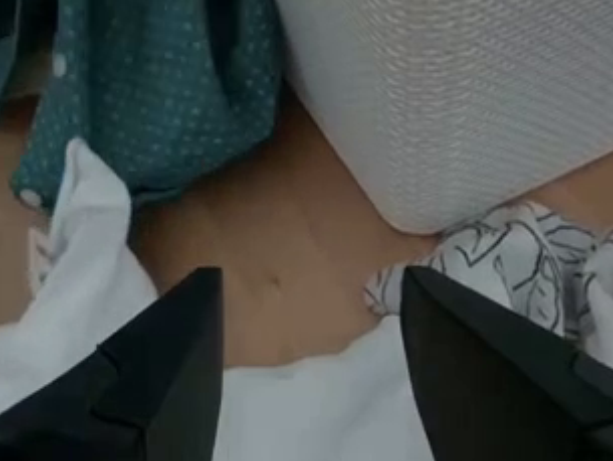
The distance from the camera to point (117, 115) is 300 mm.
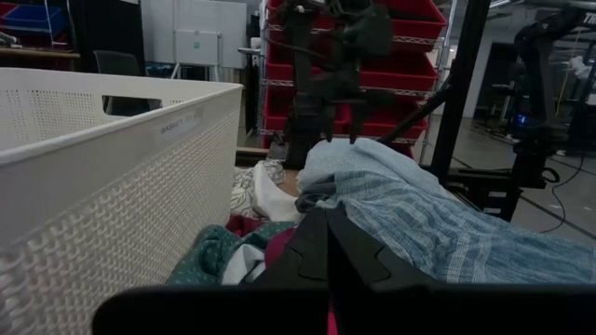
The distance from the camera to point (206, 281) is 214 mm.
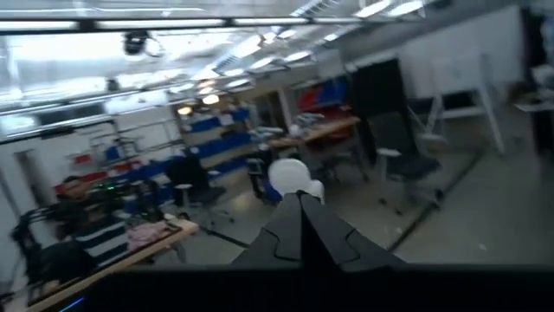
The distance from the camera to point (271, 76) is 5358 mm.
